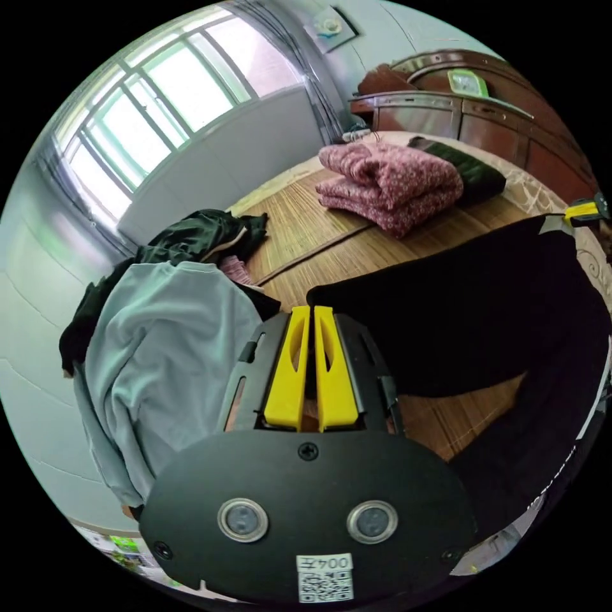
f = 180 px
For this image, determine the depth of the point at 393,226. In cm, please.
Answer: 36 cm
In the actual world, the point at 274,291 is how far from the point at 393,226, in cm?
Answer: 33 cm
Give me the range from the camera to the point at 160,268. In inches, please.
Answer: 15 in
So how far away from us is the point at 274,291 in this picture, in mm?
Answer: 465 mm
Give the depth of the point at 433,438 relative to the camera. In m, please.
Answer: 0.19 m
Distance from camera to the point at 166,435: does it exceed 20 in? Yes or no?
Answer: no
